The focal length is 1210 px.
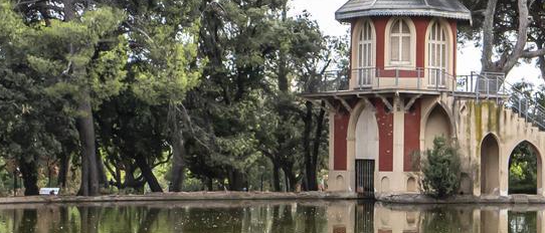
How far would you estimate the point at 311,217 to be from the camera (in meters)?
30.5

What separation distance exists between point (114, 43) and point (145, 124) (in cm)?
419

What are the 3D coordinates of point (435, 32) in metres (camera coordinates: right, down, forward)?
(5.54, -2.86, 40.74)

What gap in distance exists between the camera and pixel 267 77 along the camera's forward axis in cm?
4553

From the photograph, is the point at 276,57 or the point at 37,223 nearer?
the point at 37,223

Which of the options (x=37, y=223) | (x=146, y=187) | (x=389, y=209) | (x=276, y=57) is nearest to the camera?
(x=37, y=223)

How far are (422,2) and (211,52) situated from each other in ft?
26.9

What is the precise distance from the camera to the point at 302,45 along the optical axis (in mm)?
44536

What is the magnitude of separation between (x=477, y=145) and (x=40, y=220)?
17.1m

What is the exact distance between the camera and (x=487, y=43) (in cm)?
4374

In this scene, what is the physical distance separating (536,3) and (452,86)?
9.29m

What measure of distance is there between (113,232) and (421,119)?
18013 mm

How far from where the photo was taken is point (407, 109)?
40.5 m

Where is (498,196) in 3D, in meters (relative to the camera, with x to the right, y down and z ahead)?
(7.51, 2.66, 39.70)

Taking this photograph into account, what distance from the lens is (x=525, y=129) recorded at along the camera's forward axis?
134ft

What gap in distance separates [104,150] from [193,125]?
5928 mm

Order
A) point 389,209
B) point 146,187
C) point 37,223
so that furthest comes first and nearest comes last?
point 146,187, point 389,209, point 37,223

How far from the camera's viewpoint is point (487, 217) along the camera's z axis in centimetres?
3088

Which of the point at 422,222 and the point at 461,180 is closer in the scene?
the point at 422,222

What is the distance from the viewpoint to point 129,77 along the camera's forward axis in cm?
4073

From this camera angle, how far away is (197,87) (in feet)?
141

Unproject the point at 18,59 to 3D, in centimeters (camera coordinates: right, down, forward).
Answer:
(-769, -172, 3781)

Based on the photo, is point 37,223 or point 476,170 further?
point 476,170
